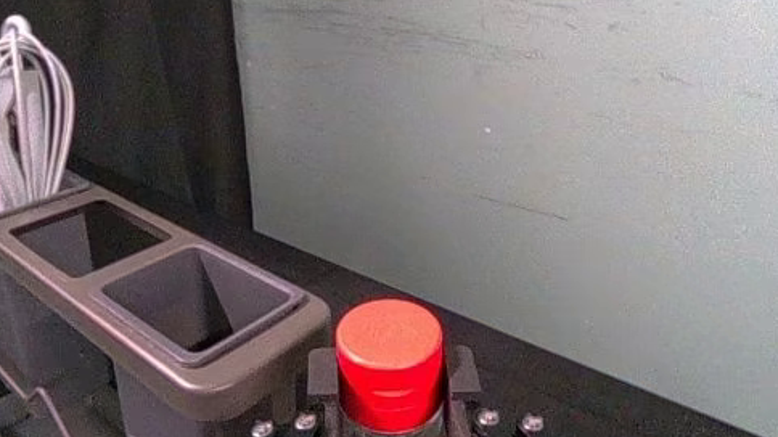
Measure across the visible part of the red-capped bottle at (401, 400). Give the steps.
Real span: about 2.3 cm
Edge pixels: (342, 401), (443, 400)
Span in the image = sqrt((443 - 342)^2 + (401 - 400)^2) = 101 px
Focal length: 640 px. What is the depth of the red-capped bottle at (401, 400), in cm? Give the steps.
Depth = focal length * real span / span in the image = 640 * 2.3 / 101 = 14.6 cm
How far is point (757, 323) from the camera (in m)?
0.631
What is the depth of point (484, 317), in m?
0.840
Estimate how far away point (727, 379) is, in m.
0.667
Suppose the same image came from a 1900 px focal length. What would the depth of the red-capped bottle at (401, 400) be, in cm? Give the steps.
Depth = focal length * real span / span in the image = 1900 * 2.3 / 101 = 43.3 cm
